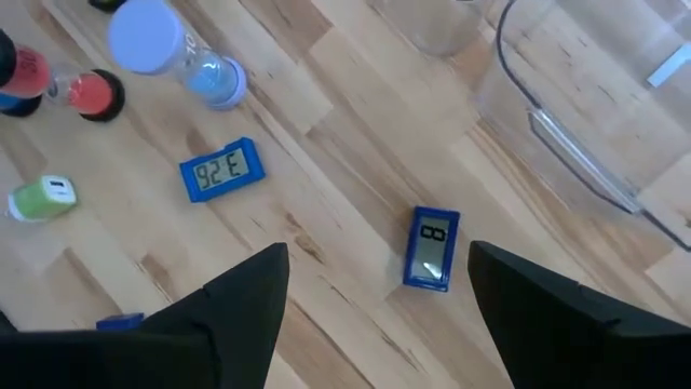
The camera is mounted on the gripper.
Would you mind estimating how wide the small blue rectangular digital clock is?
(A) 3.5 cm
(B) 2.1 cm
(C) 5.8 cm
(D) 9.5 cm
A
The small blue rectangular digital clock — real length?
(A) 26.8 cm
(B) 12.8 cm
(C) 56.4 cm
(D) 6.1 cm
D
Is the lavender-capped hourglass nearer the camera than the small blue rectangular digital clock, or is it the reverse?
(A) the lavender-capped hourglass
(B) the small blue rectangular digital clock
A
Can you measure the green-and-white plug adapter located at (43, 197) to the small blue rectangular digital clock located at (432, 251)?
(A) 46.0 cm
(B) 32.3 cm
B
